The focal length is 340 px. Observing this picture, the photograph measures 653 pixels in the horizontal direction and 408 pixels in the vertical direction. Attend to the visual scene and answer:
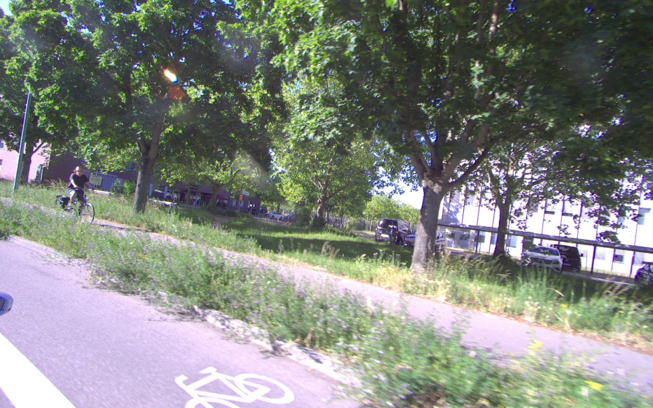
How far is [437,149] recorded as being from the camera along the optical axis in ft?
27.0

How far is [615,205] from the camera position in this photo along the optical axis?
12044mm

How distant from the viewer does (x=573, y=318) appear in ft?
19.1

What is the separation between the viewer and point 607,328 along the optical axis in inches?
229

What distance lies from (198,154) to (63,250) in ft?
36.4

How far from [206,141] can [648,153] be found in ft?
46.0

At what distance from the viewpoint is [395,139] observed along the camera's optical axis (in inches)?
282

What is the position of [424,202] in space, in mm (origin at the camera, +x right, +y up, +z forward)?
(2383, 248, 8309)

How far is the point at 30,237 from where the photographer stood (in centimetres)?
741

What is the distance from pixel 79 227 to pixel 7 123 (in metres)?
16.7

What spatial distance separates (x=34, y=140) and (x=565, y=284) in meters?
29.0

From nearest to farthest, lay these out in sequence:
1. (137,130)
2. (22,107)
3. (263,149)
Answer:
(137,130) → (263,149) → (22,107)

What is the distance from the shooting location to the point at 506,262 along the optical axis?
55.9 feet

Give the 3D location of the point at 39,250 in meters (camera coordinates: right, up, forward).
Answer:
(-5.65, -0.70, 6.57)

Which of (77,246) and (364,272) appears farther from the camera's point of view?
(364,272)

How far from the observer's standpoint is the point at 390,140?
7090mm

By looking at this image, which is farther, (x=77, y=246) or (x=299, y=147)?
(x=299, y=147)

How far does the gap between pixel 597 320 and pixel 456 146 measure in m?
3.83

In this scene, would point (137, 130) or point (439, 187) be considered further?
point (137, 130)

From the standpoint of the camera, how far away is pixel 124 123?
36.0ft

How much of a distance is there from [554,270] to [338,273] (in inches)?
527

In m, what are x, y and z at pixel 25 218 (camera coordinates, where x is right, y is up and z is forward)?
(-6.72, -0.11, 7.46)

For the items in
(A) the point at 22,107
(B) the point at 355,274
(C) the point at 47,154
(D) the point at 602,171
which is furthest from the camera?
(C) the point at 47,154
